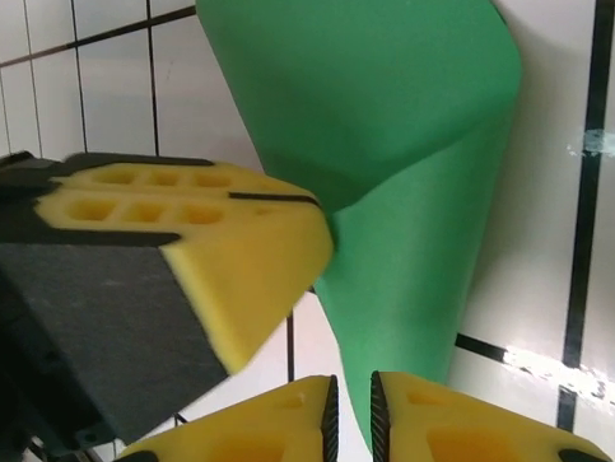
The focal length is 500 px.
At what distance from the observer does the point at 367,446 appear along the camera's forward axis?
6.37 inches

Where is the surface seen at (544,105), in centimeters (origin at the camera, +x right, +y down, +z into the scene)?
(5.2, -2.7, 10.5)

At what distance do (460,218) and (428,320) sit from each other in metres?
0.026

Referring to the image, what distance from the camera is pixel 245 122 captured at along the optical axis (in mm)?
187

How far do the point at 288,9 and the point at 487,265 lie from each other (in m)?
0.101

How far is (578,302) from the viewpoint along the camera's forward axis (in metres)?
0.106

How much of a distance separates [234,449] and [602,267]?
0.081m

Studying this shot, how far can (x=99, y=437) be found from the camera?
0.130m

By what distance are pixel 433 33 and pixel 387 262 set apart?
0.189 feet

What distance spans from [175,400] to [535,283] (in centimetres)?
8.7

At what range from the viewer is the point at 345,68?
0.473 ft

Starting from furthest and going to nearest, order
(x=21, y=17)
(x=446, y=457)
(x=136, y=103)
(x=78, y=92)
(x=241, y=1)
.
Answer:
(x=21, y=17)
(x=78, y=92)
(x=136, y=103)
(x=241, y=1)
(x=446, y=457)

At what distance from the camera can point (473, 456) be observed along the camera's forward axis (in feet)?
0.232

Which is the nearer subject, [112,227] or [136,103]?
[112,227]

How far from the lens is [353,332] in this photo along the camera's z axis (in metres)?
0.131

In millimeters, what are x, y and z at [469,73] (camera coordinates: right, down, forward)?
(38, -37, 114)

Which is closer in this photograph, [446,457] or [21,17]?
[446,457]

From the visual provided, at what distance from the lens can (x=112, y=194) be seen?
4.75 inches

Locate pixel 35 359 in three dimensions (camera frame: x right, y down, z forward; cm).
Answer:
(-6.1, 2.9, 11.8)

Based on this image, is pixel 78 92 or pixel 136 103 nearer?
pixel 136 103

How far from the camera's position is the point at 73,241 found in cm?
10.1

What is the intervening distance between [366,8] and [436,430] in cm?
11.1

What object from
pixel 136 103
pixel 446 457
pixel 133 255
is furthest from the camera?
pixel 136 103
